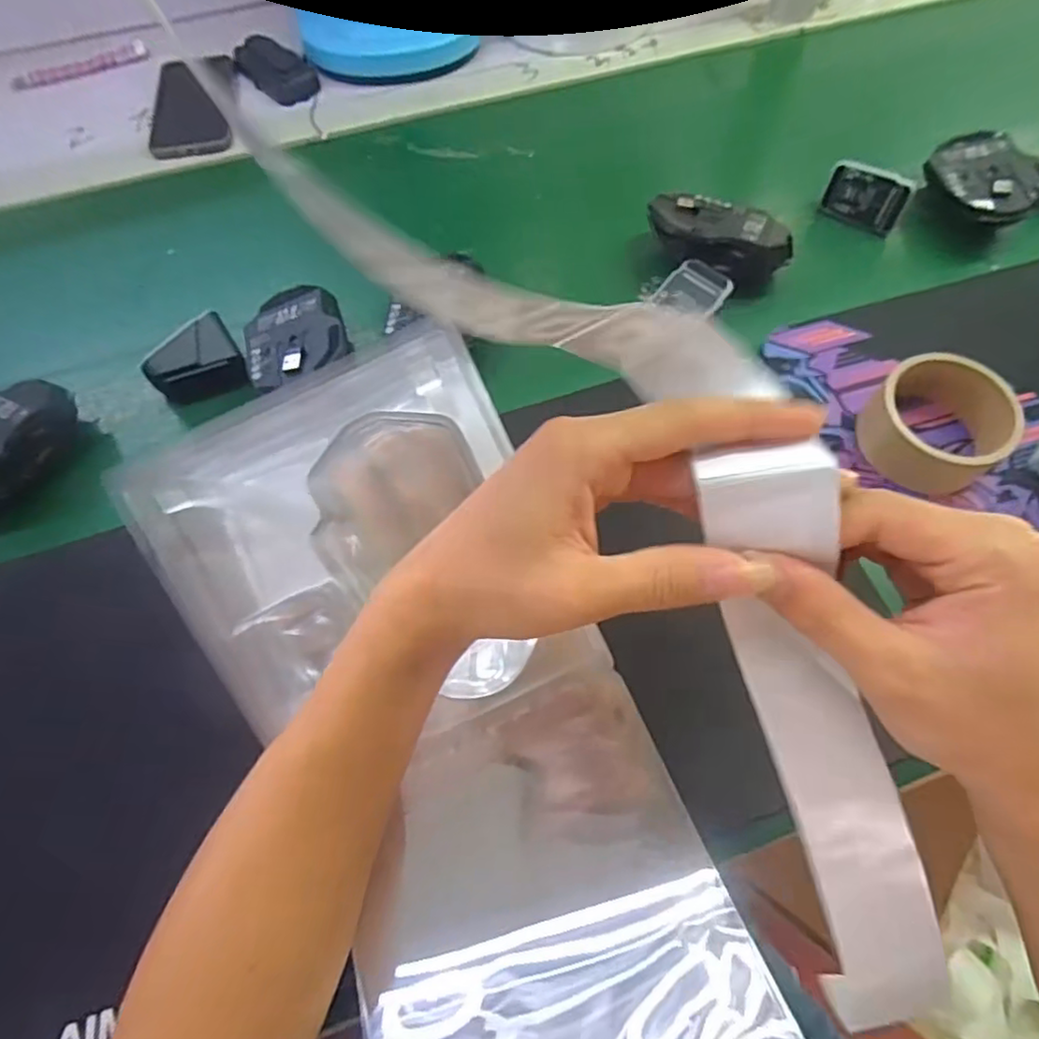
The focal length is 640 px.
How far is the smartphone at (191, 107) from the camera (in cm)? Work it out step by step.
Edge pixels: (179, 61), (179, 158)
True size across the line of sight ≈ 9.8 cm
Apparent size = 158 - 61 = 97 px
Depth = focal length * true size / apparent size = 640 * 9.8 / 97 = 64.7 cm
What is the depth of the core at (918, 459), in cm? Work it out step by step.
Edge pixels: (988, 367), (891, 483)
True size across the line of sight ≈ 10.2 cm
Apparent size = sqrt((988 - 891)^2 + (483 - 367)^2) = 151 px
Depth = focal length * true size / apparent size = 640 * 10.2 / 151 = 43.2 cm
